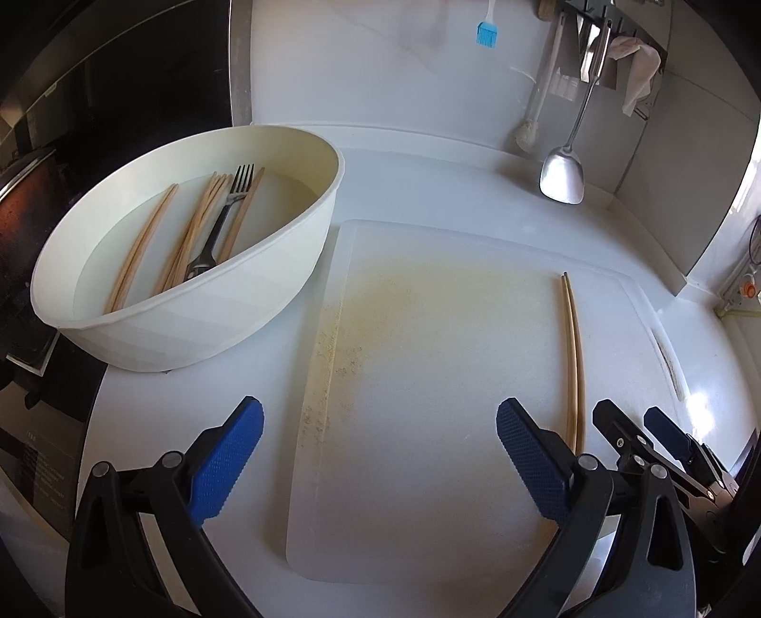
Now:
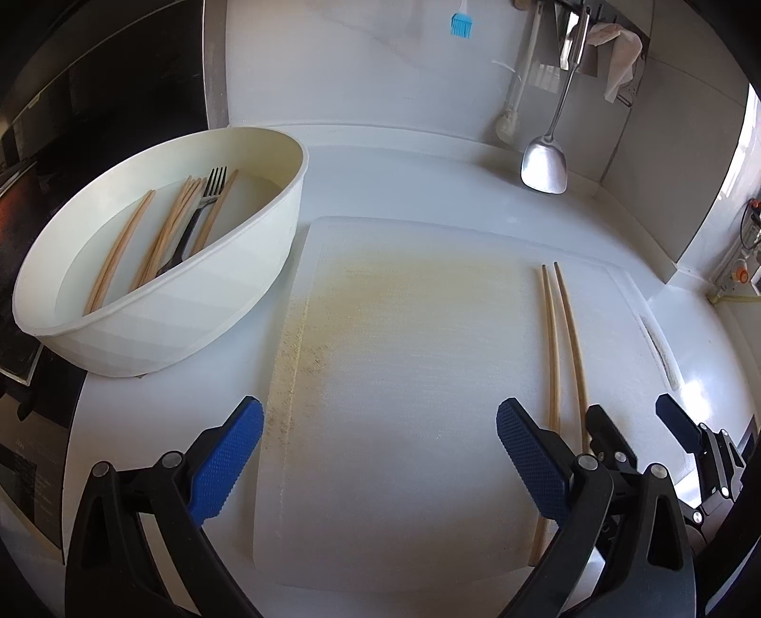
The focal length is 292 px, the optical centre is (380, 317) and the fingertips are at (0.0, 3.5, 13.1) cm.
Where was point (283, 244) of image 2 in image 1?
[317, 246]
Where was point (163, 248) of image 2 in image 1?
[192, 244]
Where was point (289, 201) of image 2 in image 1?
[327, 205]
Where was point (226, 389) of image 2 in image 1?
[259, 388]
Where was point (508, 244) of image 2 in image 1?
[528, 253]
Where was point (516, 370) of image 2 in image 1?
[536, 376]
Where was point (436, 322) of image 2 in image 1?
[463, 328]
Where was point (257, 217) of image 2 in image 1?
[298, 220]
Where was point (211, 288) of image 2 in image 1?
[251, 287]
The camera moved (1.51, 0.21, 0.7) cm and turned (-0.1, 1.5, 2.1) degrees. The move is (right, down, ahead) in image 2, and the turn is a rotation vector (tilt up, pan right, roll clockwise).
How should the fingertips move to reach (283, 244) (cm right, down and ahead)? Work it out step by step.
In image 1: (317, 246)
Lens distortion: too large to triangulate
Depth: about 17.8 cm
Right of the camera: about -6.3 cm
Down from the camera: about -4.8 cm
Offset = (right, down, depth) - fingertips = (-6.3, -4.8, 17.8) - (0.0, 3.5, 13.1) = (-6.3, -8.3, 4.7) cm
Between the fingers? no
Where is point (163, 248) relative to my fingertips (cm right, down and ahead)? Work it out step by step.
In image 1: (192, 244)
Lens distortion: too large to triangulate
Depth: about 18.3 cm
Right of the camera: about -17.5 cm
Down from the camera: about -5.6 cm
Offset = (right, down, depth) - fingertips = (-17.5, -5.6, 18.3) - (0.0, 3.5, 13.1) = (-17.5, -9.1, 5.2) cm
Between the fingers? no
